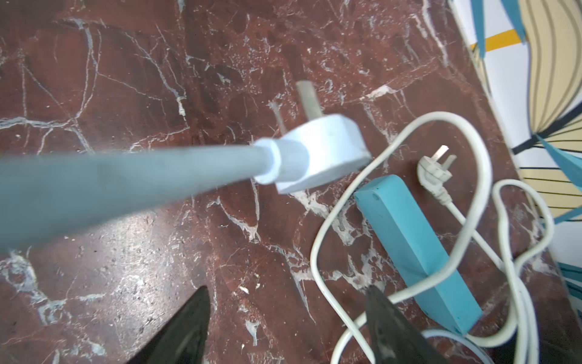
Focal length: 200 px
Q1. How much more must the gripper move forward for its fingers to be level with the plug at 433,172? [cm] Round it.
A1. 15

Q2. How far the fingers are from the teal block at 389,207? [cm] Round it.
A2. 14

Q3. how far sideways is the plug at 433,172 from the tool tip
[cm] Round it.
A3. 17 right

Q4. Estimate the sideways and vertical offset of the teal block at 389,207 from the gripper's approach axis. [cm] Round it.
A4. 10 right, 2 down

